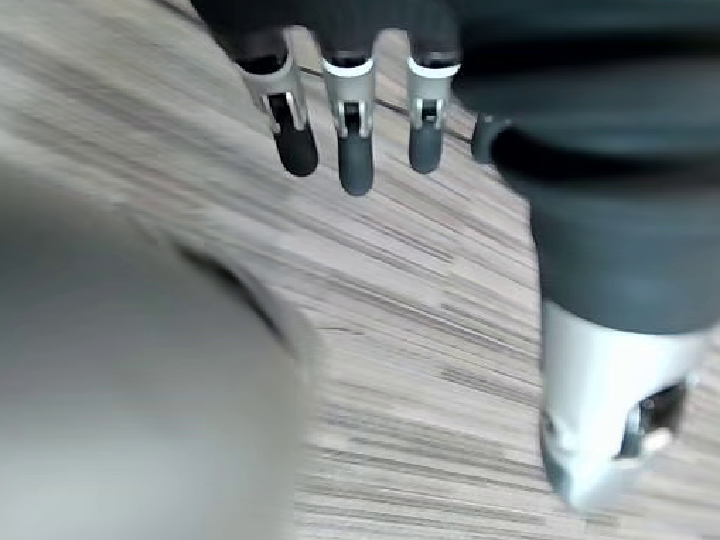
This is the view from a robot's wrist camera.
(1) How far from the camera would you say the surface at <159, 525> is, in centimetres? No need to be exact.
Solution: 15 cm
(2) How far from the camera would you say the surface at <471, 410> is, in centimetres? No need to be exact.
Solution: 73 cm
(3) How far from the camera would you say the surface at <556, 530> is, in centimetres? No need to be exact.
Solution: 80 cm
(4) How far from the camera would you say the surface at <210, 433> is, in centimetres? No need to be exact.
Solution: 17 cm
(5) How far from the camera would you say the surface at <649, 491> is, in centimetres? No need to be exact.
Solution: 92 cm
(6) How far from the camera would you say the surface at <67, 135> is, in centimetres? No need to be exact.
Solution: 52 cm
